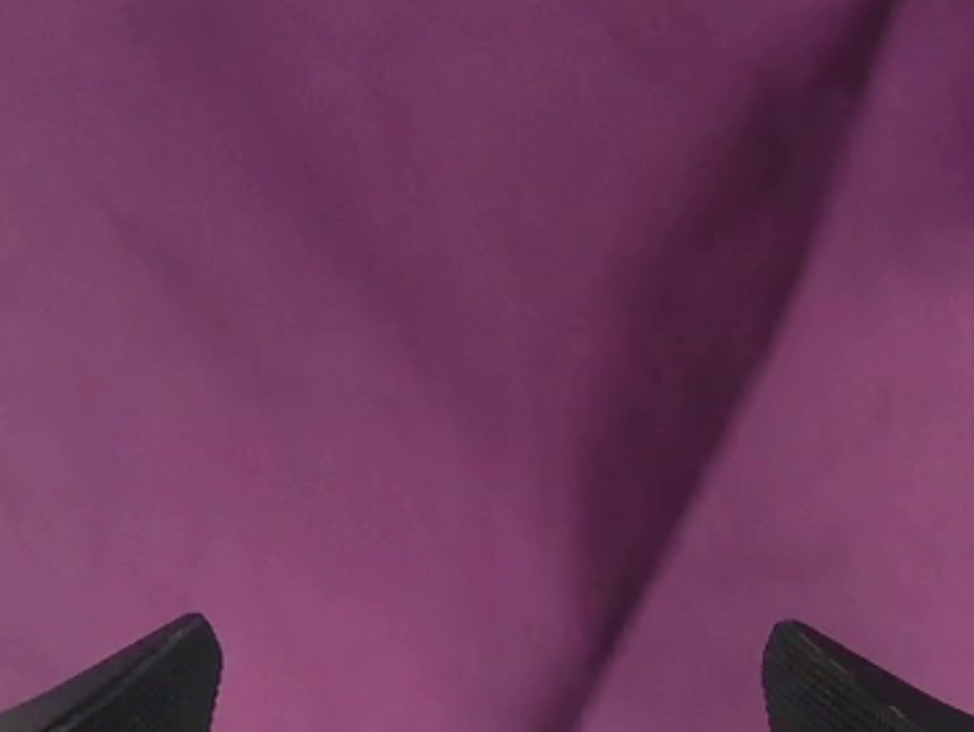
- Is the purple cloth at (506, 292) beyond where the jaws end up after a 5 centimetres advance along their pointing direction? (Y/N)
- Y.
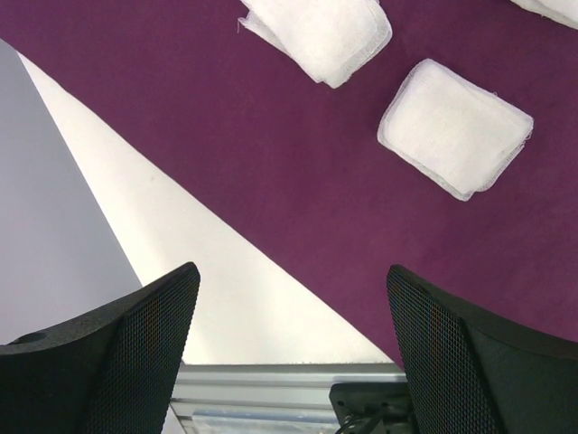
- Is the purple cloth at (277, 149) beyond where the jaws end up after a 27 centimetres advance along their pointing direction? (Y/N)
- N.
